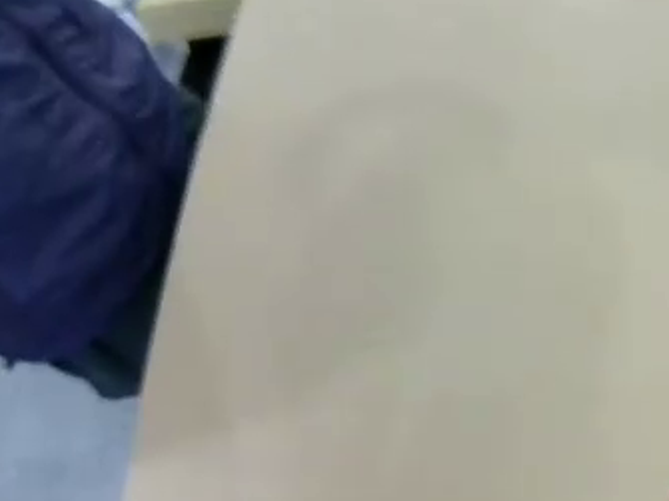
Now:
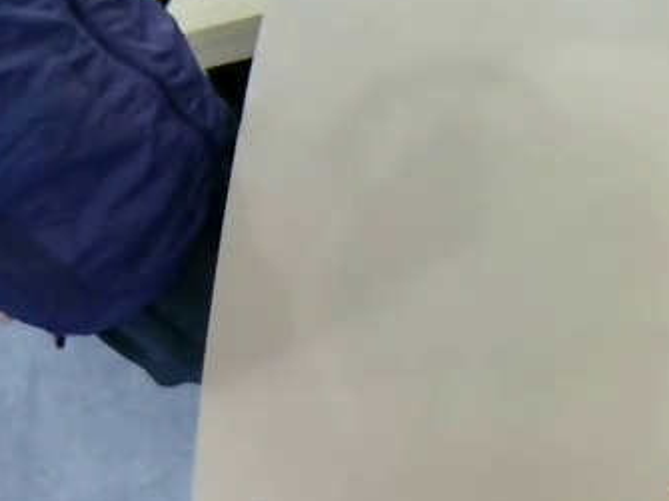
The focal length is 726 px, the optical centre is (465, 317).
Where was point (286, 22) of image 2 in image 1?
[263, 20]
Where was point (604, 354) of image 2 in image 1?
[536, 404]
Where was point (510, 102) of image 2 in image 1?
[473, 136]
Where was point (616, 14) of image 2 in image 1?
[591, 55]
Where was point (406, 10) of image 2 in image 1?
[381, 26]
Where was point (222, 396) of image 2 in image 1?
[159, 403]
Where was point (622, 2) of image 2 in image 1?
[599, 43]
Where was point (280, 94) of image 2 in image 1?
[245, 99]
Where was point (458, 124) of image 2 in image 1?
[418, 153]
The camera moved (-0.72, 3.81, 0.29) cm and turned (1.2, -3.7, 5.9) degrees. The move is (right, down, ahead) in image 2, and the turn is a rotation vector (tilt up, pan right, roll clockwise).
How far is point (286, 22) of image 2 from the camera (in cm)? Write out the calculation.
In image 1: (263, 20)
Lens distortion: too large to triangulate
Depth ≈ 64.0 cm
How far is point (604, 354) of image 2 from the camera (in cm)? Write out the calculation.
In image 1: (536, 404)
Lens distortion: small
Without the rotation = (536, 404) rotated by (-1.2, 3.7, -5.9) degrees = (593, 410)
Shift in y = 410 - 354 = 56 px
Pixels from centre = 410 - 317 = 93 px
Depth = (focal length * move down - pixels from centre * move ahead) / shift = (726 * 3.81 - 93 * 0.29) / 56 = (2766.06 - 26.97) / 56 = 2739.09 / 56 = 48.9 cm
